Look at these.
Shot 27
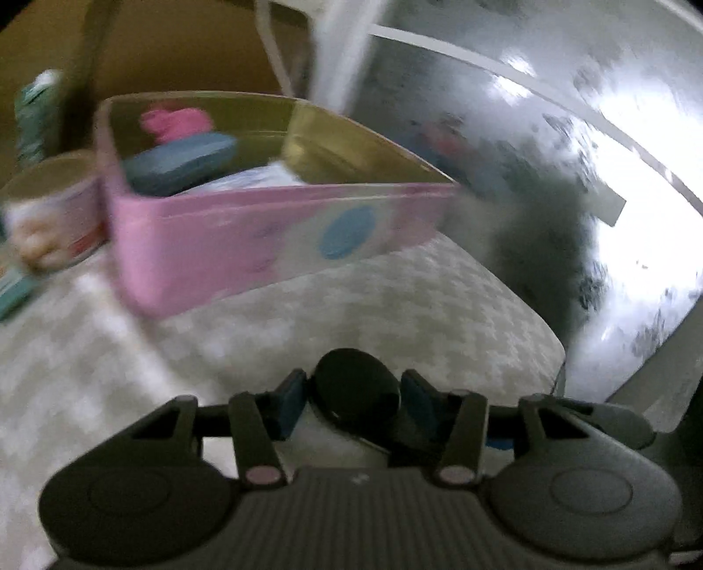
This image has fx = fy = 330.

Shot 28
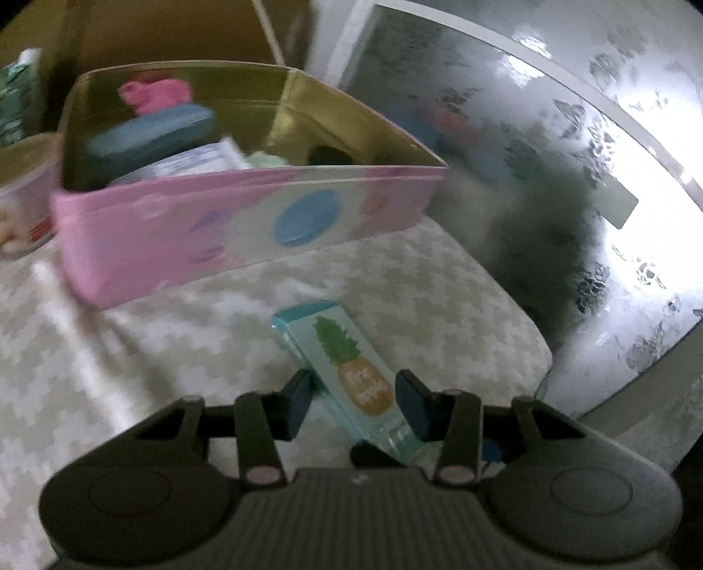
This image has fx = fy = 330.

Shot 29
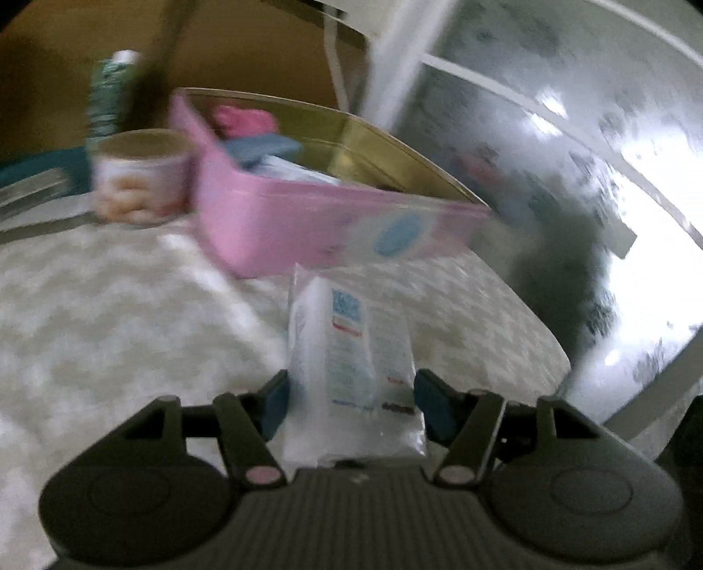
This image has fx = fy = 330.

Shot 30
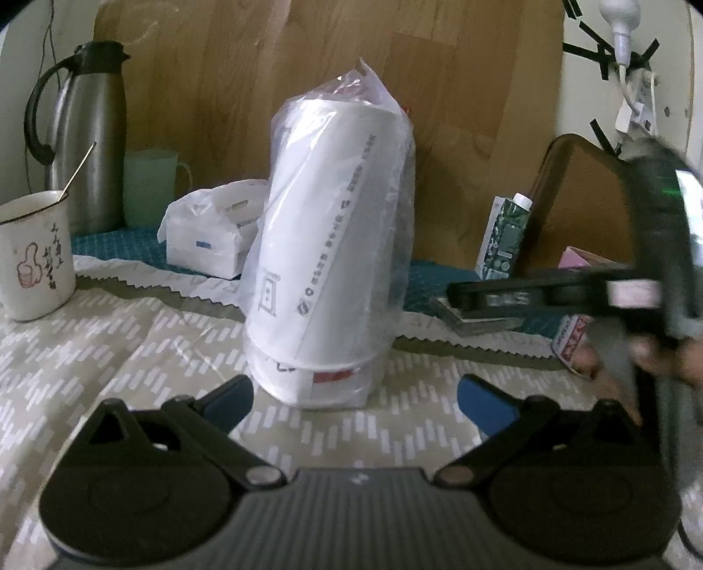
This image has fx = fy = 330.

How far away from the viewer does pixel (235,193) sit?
That's 28.2 centimetres.
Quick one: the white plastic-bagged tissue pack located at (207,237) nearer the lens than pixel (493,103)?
Yes
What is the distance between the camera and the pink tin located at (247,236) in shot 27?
About 16.0 centimetres.
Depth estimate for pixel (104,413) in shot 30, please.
I'd say 6.7 centimetres.
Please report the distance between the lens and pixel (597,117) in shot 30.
36.8 centimetres, roughly.
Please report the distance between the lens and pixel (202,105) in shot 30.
The depth is 36.5 centimetres.
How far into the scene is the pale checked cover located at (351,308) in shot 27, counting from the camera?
The depth is 21.1 centimetres.
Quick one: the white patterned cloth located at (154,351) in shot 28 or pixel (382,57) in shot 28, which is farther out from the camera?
It's pixel (382,57) in shot 28.
